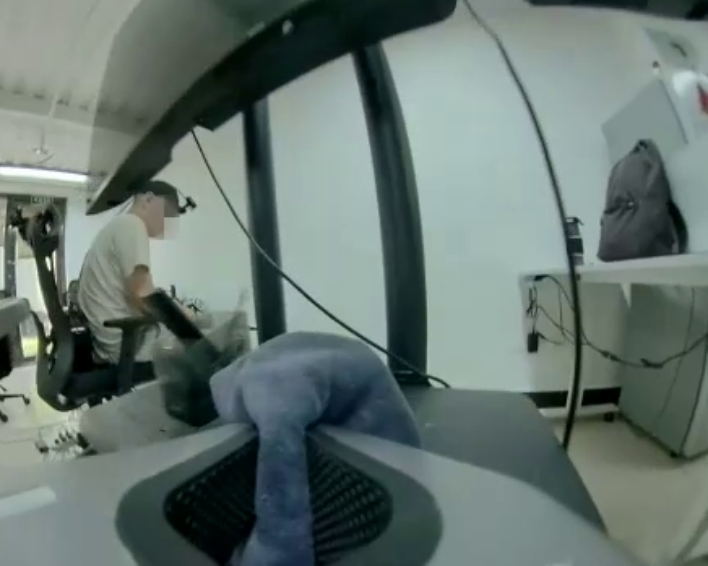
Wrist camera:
what's the real distance the cloth at (291,425) to the spot at pixel (293,461)
I need it in m. -> 0.015
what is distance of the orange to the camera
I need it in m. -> Orange not visible.
How far away does the spot at pixel (359,497) sit from the point where this was shot in m? -> 0.063
I'm trying to tell which is farther from the camera, the spot at pixel (88,464) or the spot at pixel (312,445). -> spot at pixel (312,445)
